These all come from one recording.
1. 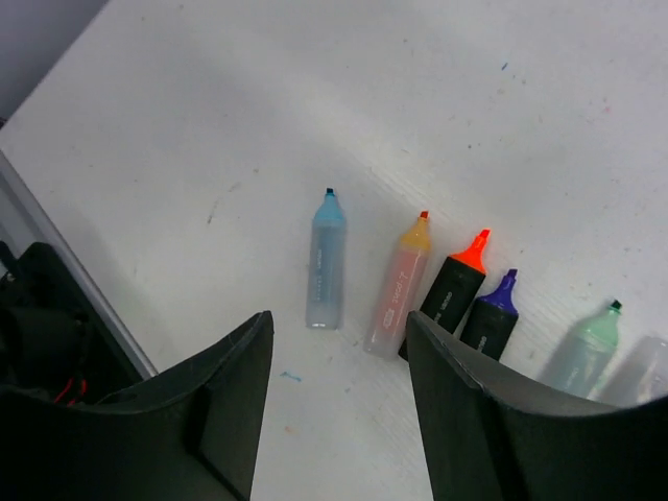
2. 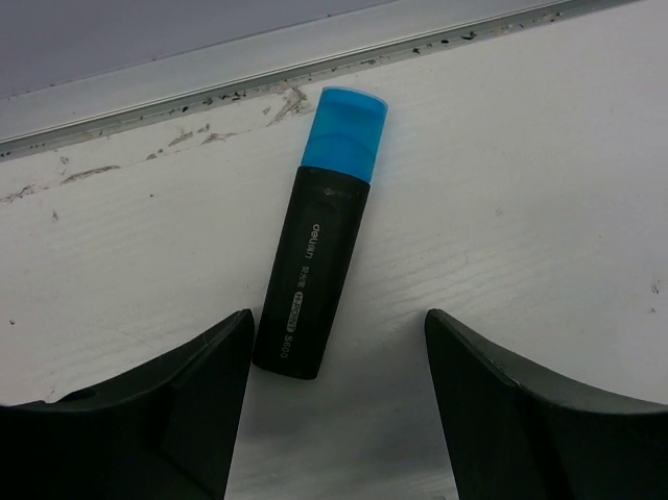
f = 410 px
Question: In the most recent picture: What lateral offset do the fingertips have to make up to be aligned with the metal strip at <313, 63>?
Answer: Left 0.011 meters

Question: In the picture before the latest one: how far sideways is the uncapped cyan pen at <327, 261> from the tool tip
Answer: Left 0.010 meters

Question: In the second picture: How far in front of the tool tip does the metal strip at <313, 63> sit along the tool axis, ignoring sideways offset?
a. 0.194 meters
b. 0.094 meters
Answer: b

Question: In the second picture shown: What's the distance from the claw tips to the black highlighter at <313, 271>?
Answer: 0.017 meters

